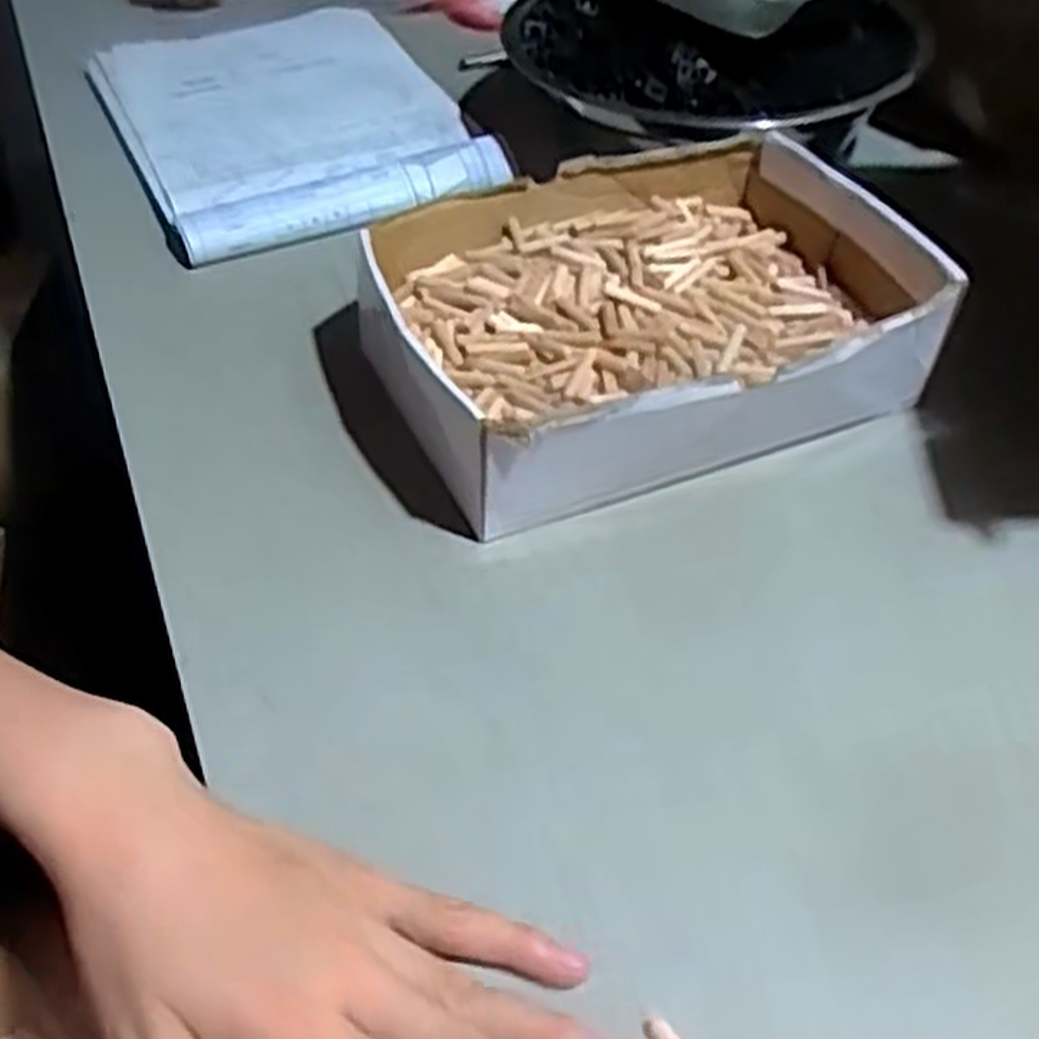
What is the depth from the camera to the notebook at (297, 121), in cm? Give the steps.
Edges: (88, 67), (510, 180)
True span across the view ≈ 29.5 cm
Span in the image = √((510 - 88)² + (180 - 67)²) = 437 px
Focal length ≈ 1070 px
Distance = focal length · true span / span in the image = 1070 · 29.5 / 437 = 72.2 cm
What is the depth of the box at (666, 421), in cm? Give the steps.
Edges: (392, 406), (928, 238)
True span across the view ≈ 27.5 cm
Span in the image = √((928 - 392)² + (406 - 238)²) = 562 px
Distance = focal length · true span / span in the image = 1070 · 27.5 / 562 = 52.4 cm
